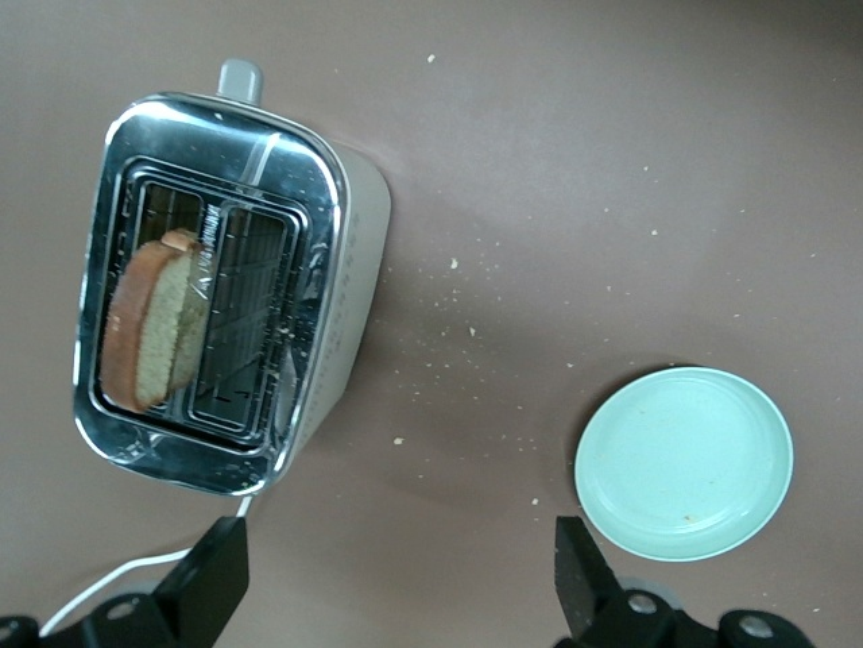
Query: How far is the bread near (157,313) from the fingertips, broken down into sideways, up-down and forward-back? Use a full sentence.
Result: The displacement from the fingertips to the bread near (157,313) in the end-effector frame is 14.4 centimetres to the left, 6.0 centimetres up and 12.8 centimetres forward.
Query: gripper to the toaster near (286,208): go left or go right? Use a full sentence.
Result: Horizontally, the toaster near (286,208) is offset from the gripper to the left.
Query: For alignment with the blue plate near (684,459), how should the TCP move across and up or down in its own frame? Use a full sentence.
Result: The alignment correction needed for the blue plate near (684,459) in the gripper's frame is 25.0 centimetres to the right and 9.3 centimetres down.
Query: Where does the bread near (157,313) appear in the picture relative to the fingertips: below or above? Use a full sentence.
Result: The bread near (157,313) appears above the fingertips in the picture.
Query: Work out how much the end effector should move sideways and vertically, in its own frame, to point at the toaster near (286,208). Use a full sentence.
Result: In the end effector's frame, pointing the fingers straight at the toaster near (286,208) calls for a shift of 7.7 centimetres to the left and 12.0 centimetres up.
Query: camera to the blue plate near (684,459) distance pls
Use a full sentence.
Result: The blue plate near (684,459) appears at a camera distance of 50.3 centimetres.
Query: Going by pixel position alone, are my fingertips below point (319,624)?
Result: No.
